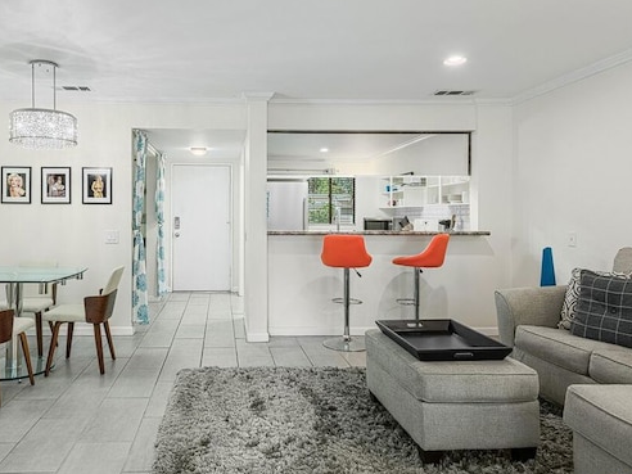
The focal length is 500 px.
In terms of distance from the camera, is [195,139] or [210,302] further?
[210,302]

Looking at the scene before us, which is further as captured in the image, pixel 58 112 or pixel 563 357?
pixel 58 112

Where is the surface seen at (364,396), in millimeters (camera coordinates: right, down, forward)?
(314, 1048, 3307)

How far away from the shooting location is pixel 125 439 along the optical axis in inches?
105

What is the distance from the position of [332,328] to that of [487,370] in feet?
9.59

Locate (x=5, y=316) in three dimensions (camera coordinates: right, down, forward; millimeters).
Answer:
(-2028, 520, 3162)

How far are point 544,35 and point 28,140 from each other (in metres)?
3.94

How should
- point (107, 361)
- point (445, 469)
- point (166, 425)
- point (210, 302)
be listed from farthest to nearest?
point (210, 302) > point (107, 361) > point (166, 425) > point (445, 469)

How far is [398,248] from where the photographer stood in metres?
5.37

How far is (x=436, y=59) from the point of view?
402 centimetres

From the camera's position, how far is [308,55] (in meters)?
3.86

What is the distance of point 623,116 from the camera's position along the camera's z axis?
3.95 meters

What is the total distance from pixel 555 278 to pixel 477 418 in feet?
8.99

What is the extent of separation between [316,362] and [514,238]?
102 inches

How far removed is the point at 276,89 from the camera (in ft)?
15.8

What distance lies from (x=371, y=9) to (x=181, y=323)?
162 inches

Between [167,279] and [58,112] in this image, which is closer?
[58,112]

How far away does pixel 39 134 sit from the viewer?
12.8 feet

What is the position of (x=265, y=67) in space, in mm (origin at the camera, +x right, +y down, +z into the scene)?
(-418, -1380, 4115)

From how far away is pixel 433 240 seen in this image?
182 inches

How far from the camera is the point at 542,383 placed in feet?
10.7

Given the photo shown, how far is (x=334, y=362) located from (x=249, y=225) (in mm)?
1653

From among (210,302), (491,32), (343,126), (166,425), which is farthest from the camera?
(210,302)
